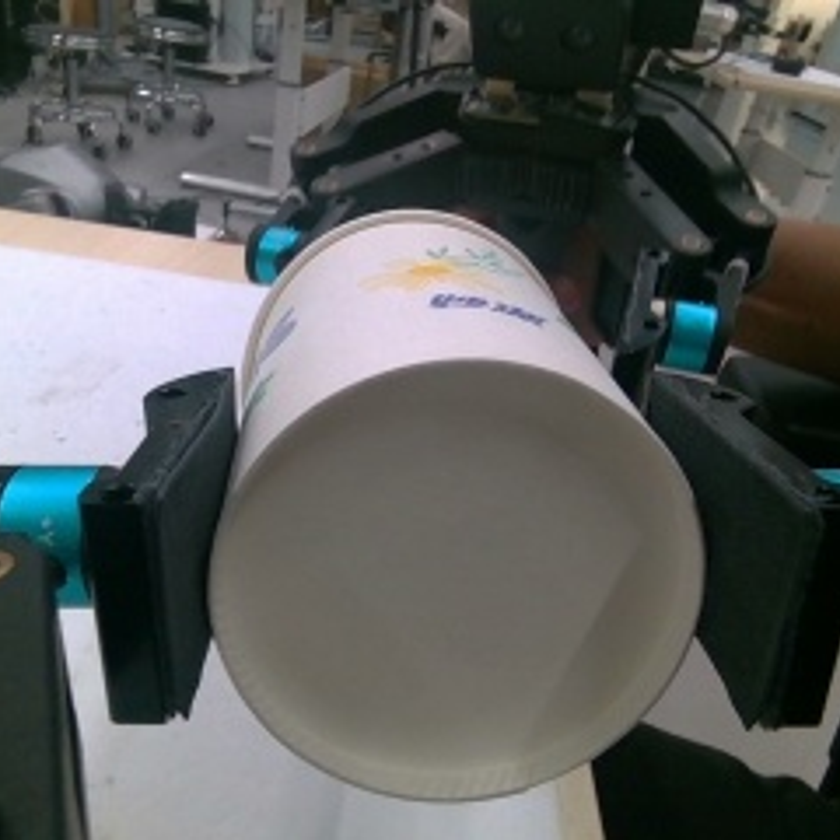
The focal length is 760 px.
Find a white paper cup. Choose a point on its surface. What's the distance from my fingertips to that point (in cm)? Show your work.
Where the fingertips would meet: at (436, 469), depth ~ 11.4 cm
White paper cup: at (456, 558), depth ~ 7.8 cm
Ahead = object depth - fingertip depth = 7.8 - 11.4 = -3.6 cm
Right of the fingertips ~ -0.1 cm
Down from the fingertips ~ 0.7 cm
Total distance = sqrt(ahead**2 + right**2 + down**2) = sqrt((-3.6)**2 + (-0.1)**2 + 0.7**2) = 3.7 cm
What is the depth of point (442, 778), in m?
0.086
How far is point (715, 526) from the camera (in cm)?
8.4
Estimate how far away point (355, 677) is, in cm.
8.1
